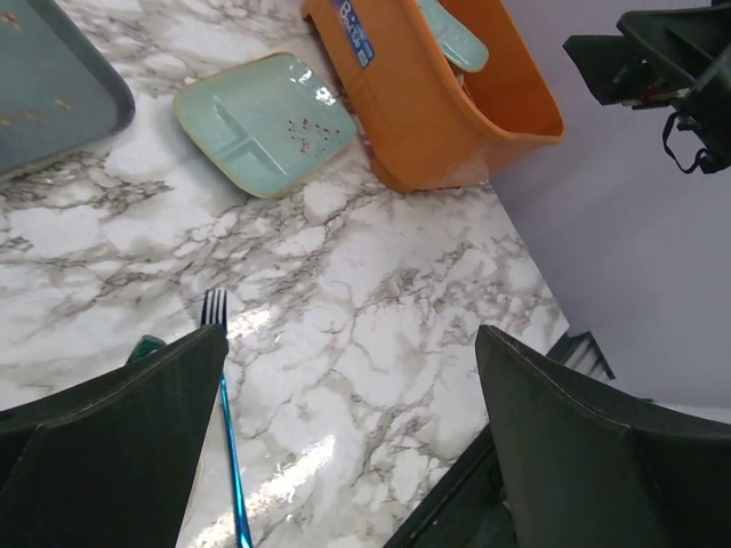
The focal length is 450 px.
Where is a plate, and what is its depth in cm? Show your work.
Position in the image: (265, 117)
Opposite edges: (227, 71), (307, 173)
Size in pixels = √((307 - 227)² + (173 - 71)²) = 130 px
Actual size ≈ 13.6 cm
Depth = focal length × actual size / size in pixels = 450 × 13.6 / 130 = 47.1 cm
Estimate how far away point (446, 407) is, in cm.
51.7
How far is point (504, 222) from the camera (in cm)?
77.6
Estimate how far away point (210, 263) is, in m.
0.401
